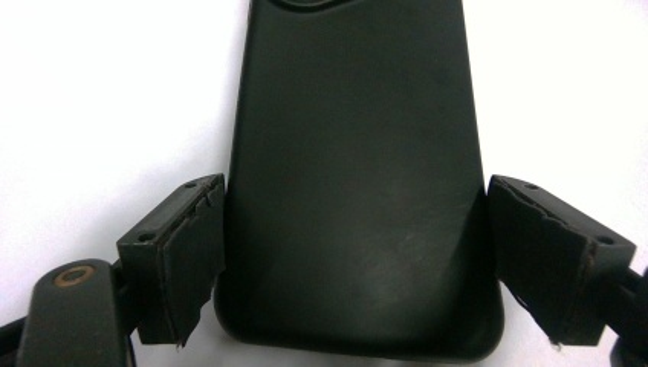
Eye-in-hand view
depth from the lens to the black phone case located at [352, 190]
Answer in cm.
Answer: 8.5 cm.
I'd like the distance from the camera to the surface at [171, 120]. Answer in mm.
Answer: 121 mm.
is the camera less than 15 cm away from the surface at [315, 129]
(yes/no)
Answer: Yes.
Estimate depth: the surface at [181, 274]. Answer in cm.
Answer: 6.4 cm.
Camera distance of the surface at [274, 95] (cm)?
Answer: 9.3 cm.
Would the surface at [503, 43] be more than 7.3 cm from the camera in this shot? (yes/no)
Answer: Yes.
